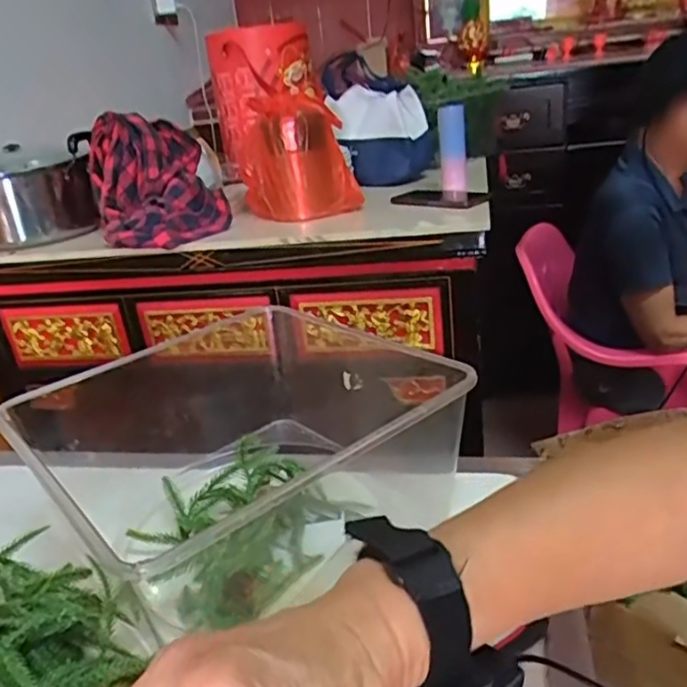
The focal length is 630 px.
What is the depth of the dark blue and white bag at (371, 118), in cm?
128.8
